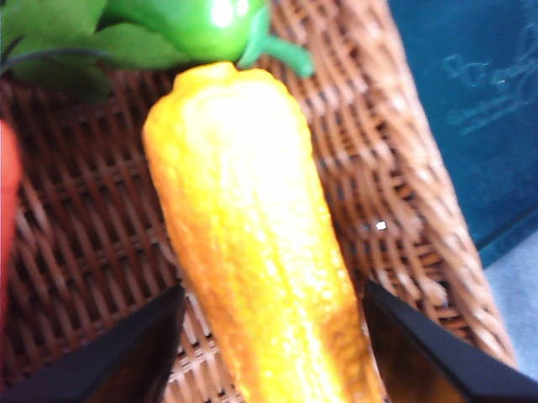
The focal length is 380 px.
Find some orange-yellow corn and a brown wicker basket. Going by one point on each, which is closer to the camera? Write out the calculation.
Orange-yellow corn: at (251, 235), depth: about 9.5 cm
Brown wicker basket: at (395, 194), depth: about 11.8 cm
Depths: 9.5 < 11.8
Closer to the camera: orange-yellow corn
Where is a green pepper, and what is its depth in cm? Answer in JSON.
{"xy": [202, 20], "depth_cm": 9.9}
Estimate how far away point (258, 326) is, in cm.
9.9
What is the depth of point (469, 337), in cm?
11.7
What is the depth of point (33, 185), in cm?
12.0
